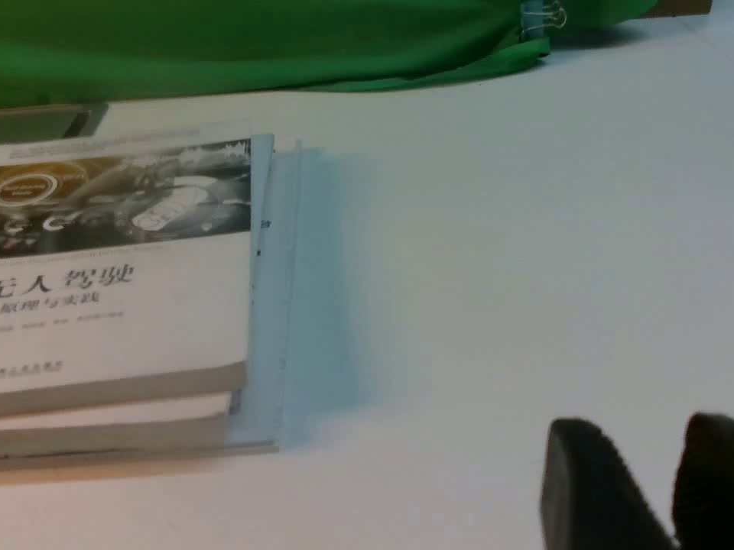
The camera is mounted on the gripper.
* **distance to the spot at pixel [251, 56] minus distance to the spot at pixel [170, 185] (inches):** 7.4
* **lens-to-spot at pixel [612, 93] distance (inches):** 20.1
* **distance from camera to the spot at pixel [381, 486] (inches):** 10.1
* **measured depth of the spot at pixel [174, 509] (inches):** 10.2
